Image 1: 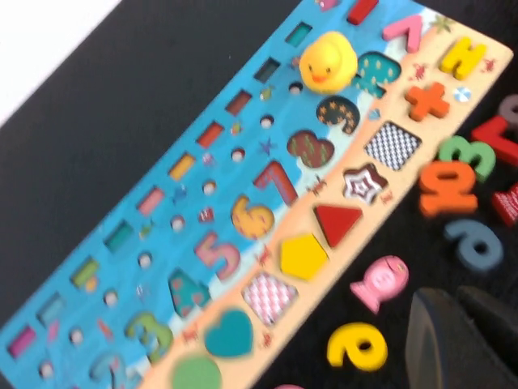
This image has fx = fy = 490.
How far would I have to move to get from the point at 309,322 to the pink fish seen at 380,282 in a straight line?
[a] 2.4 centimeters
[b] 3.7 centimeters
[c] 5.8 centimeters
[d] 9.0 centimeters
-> c
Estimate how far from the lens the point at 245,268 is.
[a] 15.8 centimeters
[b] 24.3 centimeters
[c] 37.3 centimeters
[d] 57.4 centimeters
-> c
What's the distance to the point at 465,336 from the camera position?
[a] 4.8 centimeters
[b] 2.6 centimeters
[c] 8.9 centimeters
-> c
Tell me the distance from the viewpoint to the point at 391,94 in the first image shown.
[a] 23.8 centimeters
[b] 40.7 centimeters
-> b
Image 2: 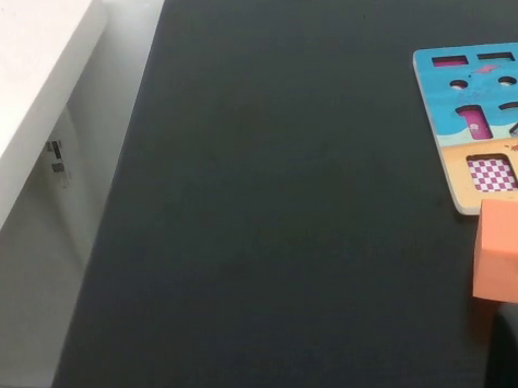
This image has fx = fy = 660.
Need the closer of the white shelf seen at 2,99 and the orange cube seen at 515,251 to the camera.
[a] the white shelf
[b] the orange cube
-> b
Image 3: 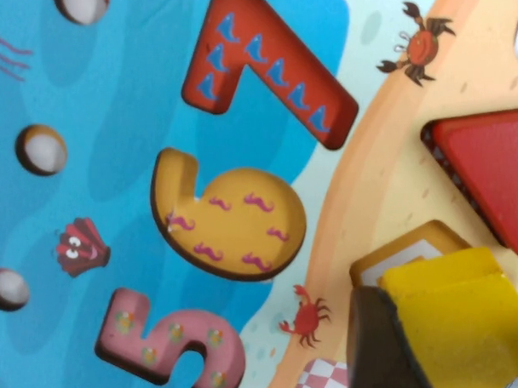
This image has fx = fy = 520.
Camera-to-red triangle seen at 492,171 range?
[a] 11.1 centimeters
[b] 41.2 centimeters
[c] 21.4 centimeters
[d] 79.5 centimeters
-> a
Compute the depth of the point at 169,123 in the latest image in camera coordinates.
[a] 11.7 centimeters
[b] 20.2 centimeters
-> a
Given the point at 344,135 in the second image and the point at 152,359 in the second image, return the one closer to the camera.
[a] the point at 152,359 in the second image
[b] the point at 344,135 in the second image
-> a
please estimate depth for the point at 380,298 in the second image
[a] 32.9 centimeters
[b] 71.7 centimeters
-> a
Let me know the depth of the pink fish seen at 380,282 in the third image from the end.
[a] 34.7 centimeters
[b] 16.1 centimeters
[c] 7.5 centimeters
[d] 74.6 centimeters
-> a
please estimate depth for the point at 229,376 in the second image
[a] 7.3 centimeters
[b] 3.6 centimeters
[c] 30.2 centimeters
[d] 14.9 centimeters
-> c
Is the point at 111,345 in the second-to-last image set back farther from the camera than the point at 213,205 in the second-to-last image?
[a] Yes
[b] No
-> b
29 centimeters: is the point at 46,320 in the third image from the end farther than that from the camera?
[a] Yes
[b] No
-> a
